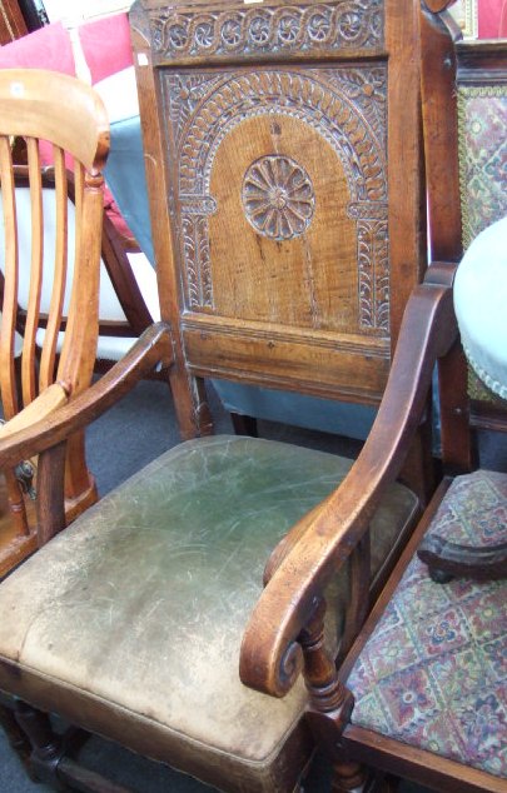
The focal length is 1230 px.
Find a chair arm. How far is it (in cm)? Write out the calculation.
Location: (352, 498)
Edge pixels: (250, 686), (453, 269)
Size in the image = sqrt((453 - 250)**2 + (686 - 269)**2) = 464 px
Physical size ~ 52.9 cm
Distance = focal length * physical size / size in the image = 1230 * 52.9 / 464 = 140.2 cm
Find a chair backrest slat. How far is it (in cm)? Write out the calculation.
Location: (34, 273)
Edge pixels: (26, 403), (36, 140)
Size in the image = sqrt((36 - 26)**2 + (403 - 140)**2) = 263 px
Physical size ~ 40.8 cm
Distance = focal length * physical size / size in the image = 1230 * 40.8 / 263 = 190.8 cm
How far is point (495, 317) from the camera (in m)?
1.240
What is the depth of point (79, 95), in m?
1.748
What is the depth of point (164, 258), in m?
1.830
